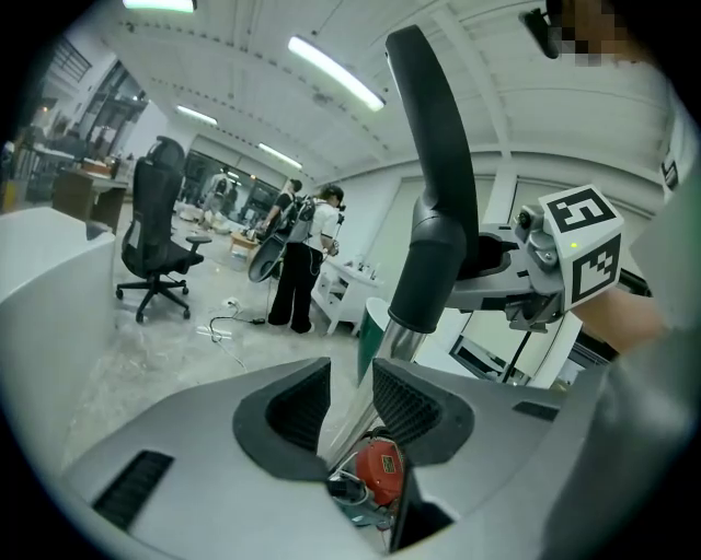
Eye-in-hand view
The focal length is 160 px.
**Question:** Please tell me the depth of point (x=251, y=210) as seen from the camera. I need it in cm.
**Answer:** ~428.9 centimetres.

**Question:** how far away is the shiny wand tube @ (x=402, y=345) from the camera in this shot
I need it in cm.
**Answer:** ~11.5 centimetres.

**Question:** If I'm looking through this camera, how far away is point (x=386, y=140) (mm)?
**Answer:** ~2239 millimetres.

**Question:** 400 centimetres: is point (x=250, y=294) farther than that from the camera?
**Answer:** No.

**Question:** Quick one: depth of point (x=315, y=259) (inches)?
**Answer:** ~58.1 inches.

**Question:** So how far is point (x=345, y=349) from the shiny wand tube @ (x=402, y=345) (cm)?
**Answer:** ~174.0 centimetres.

